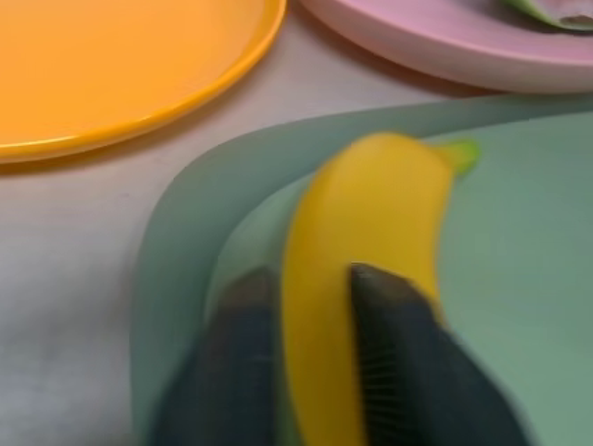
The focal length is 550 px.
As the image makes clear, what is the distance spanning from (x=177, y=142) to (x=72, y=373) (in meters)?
0.09

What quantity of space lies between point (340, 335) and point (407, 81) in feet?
0.51

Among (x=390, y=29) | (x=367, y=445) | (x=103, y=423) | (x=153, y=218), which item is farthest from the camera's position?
(x=390, y=29)

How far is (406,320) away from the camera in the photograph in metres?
0.08

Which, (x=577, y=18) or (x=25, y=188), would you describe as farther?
(x=577, y=18)

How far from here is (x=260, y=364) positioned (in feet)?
0.22

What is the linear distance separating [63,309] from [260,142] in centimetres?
8.0

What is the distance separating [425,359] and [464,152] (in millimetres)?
118

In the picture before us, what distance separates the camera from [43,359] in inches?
4.93

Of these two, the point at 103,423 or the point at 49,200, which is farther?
the point at 49,200

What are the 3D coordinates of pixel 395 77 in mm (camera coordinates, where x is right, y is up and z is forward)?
(40, 60, 228)

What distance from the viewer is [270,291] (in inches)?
3.25

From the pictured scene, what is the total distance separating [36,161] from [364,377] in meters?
0.14

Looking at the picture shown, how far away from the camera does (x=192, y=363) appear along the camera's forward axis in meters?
0.07

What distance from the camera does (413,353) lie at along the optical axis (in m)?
0.07

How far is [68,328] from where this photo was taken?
13.1cm

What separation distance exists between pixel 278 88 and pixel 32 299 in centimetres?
12.2

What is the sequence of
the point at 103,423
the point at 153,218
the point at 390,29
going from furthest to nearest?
1. the point at 390,29
2. the point at 153,218
3. the point at 103,423

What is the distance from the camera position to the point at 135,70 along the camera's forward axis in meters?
0.21

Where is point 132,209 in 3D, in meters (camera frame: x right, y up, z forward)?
(-0.049, 0.004, 0.160)

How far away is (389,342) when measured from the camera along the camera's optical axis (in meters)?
0.08

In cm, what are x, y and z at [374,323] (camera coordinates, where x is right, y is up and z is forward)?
(1.1, -1.5, 8.1)

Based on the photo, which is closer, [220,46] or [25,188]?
[25,188]
